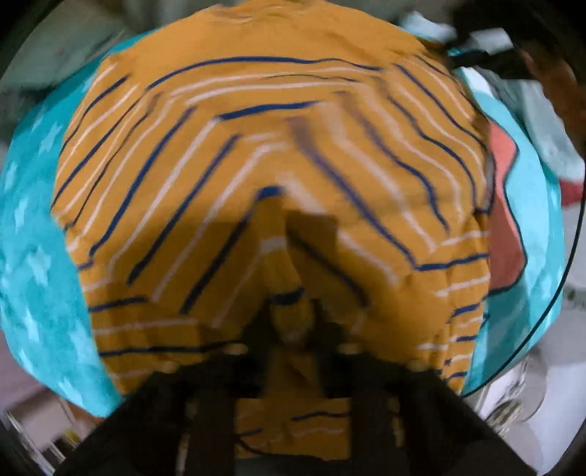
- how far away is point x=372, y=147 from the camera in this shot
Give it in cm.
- 13.1 centimeters or so.
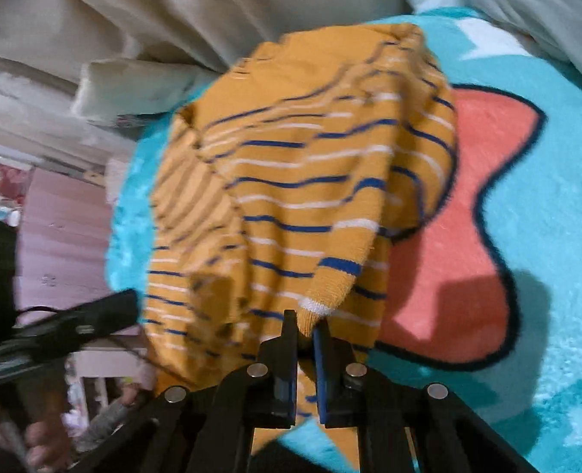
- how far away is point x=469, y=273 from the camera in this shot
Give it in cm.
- 15.7 centimeters or so.
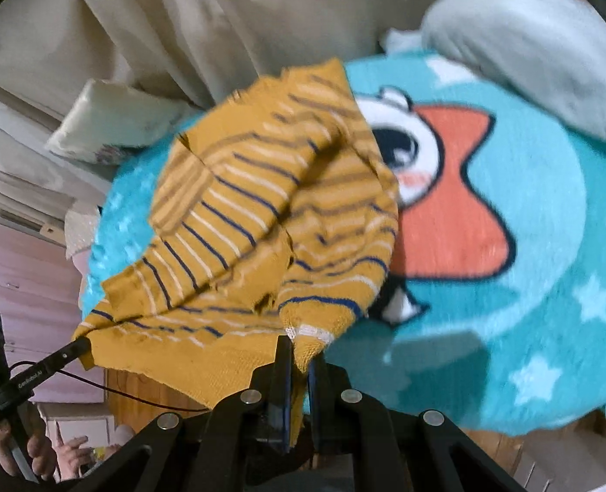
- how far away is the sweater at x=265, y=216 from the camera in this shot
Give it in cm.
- 30.2 centimeters or so.
